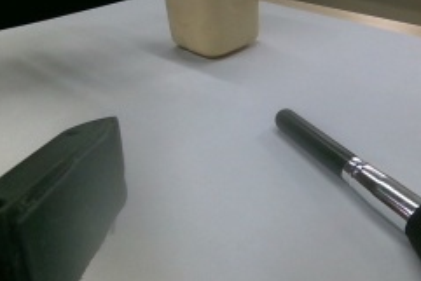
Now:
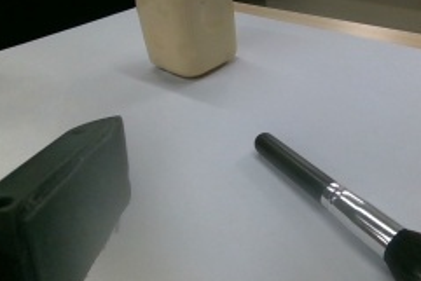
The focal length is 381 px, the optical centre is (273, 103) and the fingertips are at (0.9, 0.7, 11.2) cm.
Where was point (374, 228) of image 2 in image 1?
[396, 201]
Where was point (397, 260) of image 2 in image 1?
[419, 232]
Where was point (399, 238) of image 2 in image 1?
out of view
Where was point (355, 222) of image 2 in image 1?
[377, 196]
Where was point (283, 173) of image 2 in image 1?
[303, 148]
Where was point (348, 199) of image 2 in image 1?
[370, 173]
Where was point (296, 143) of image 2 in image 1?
[316, 122]
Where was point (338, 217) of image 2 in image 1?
[358, 191]
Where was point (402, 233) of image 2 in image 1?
out of view
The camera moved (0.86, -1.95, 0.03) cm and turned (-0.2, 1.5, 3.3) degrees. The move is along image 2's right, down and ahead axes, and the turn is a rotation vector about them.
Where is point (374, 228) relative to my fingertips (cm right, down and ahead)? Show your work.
Same point in image 1: (396, 201)
Lens distortion: small
With the camera's turn undone = (396, 201) rotated by (0.2, -1.5, -3.3) degrees = (390, 192)
Parallax in y = 192 − 228 = -36 px
Pixels from centre = 192 − 103 = 89 px
Depth = (focal length × move down − pixels from centre × move ahead) / parallax = (381 × (-1.95) − 89 × 0.03) / (-36) = (-742.95 − 2.67) / (-36) = -745.62 / (-36) = 20.7 cm
Right of the camera = (x − centre x) × depth / focal length = (374 − 273) × 20.7 / 381 = 5.5 cm
Down from the camera = (y − centre y) × depth / focal length = (228 − 103) × 20.7 / 381 = 6.8 cm
From the fingertips = (right, down, depth) − fingertips = (5.5, 6.8, 20.7) − (0.9, 0.7, 11.2) = (4.6, 6.1, 9.5) cm
Between the fingers? no
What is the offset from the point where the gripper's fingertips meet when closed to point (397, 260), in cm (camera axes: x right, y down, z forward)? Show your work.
Same point in image 1: (419, 232)
Lens distortion: small
With the camera's turn undone = (419, 232) rotated by (0.2, -1.5, -3.3) degrees = (415, 221)
Parallax in y = 221 − 260 = -39 px
Pixels from centre = 221 − 103 = 118 px
Depth = (focal length × move down − pixels from centre × move ahead) / parallax = (381 × (-1.95) − 118 × 0.03) / (-39) = (-742.95 − 3.54) / (-39) = -746.49 / (-39) = 19.1 cm
Right of the camera = (x − centre x) × depth / focal length = (397 − 273) × 19.1 / 381 = 6.2 cm
Down from the camera = (y − centre y) × depth / focal length = (260 − 103) × 19.1 / 381 = 7.9 cm
From the fingertips = (right, down, depth) − fingertips = (6.2, 7.9, 19.1) − (0.9, 0.7, 11.2) = (5.3, 7.2, 7.9) cm
Between the fingers? no
